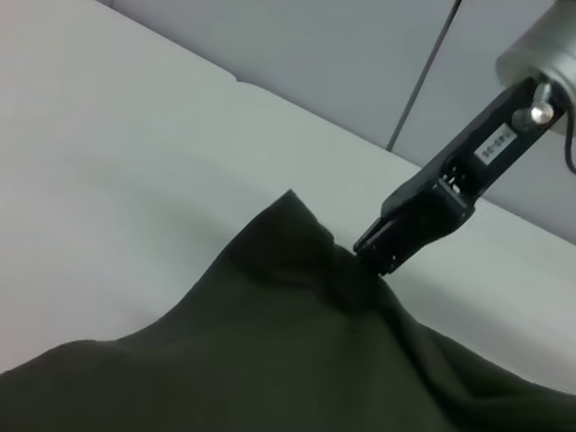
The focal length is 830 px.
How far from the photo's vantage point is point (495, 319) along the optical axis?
1.981 feet

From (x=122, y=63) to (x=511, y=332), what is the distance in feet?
1.455

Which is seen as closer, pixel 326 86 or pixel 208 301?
pixel 208 301

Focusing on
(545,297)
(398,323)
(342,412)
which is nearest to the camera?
(342,412)

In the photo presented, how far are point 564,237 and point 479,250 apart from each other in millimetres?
162

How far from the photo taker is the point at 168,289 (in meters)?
0.470

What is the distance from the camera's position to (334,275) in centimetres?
50.3

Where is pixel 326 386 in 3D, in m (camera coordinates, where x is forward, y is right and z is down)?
(0.420, 0.019, 0.085)

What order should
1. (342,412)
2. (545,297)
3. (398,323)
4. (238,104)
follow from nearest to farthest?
(342,412) < (398,323) < (545,297) < (238,104)

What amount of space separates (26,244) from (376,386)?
0.666 ft

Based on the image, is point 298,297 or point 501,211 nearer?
point 298,297

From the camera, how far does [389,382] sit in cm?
44.7

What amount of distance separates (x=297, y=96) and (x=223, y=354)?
531 mm

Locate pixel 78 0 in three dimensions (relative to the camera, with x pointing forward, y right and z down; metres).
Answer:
(0.941, -0.240, -0.247)

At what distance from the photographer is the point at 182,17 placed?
92.6 centimetres

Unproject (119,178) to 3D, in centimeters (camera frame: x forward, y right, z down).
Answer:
(57.3, -11.6, -2.6)

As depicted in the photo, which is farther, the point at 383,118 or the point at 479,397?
the point at 383,118

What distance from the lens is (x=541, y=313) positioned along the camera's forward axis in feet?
2.105

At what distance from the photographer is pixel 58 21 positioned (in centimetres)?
84.4

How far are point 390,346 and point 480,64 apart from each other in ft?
1.410

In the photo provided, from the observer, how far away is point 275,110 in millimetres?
860

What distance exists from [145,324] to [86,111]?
0.918ft

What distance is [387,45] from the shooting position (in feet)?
2.775
